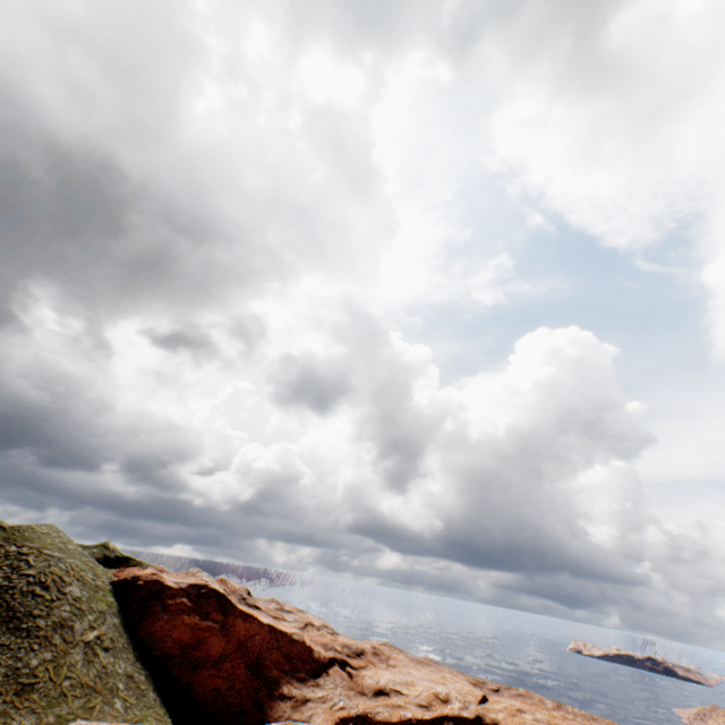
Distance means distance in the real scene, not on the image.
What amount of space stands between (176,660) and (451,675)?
38.6m

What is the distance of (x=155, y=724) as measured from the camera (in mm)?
27109

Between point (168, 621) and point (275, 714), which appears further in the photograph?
point (168, 621)

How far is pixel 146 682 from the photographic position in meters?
30.0

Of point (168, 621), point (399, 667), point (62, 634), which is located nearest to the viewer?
point (62, 634)

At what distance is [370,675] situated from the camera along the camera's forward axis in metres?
43.7

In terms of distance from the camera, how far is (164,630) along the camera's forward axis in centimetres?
3512

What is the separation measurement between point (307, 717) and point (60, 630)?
74.7 ft

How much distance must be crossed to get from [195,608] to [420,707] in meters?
25.4

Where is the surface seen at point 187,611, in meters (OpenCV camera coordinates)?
(-17.89, 25.42, 37.06)

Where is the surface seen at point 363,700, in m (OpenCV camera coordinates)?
(0.06, 35.62, 38.19)

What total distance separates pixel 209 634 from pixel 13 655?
1626cm

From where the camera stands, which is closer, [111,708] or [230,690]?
[111,708]

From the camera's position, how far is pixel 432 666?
175 feet

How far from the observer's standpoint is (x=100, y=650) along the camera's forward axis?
29.1m

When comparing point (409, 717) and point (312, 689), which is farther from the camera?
point (312, 689)

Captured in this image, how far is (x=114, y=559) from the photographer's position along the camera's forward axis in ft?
175

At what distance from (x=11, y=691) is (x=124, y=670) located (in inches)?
332

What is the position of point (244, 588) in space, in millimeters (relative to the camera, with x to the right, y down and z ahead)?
(-18236, 34815, 55844)

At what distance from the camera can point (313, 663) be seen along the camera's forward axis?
40938mm

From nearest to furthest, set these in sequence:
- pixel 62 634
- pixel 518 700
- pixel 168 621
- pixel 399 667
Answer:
pixel 62 634, pixel 168 621, pixel 399 667, pixel 518 700

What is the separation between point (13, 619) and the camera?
86.6 ft

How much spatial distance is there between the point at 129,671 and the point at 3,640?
9.64 metres
